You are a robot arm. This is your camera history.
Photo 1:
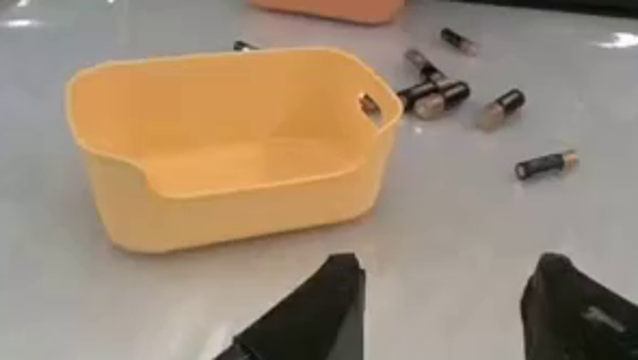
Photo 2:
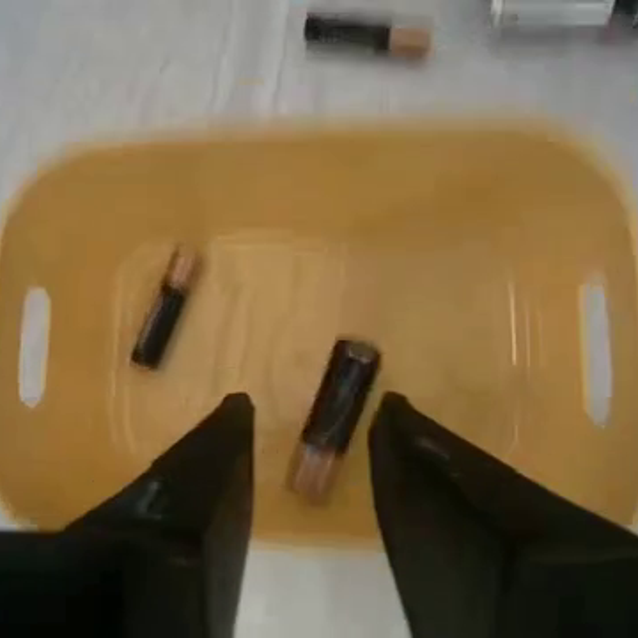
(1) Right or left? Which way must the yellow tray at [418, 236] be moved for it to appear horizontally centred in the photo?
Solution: left
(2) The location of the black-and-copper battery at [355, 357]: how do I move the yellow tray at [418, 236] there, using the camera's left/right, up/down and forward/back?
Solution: left: 0.023 meters / down: 0.038 meters / back: 0.013 meters
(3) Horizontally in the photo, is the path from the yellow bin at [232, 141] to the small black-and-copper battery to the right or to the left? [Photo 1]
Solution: right
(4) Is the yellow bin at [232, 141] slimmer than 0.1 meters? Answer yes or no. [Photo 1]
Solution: no
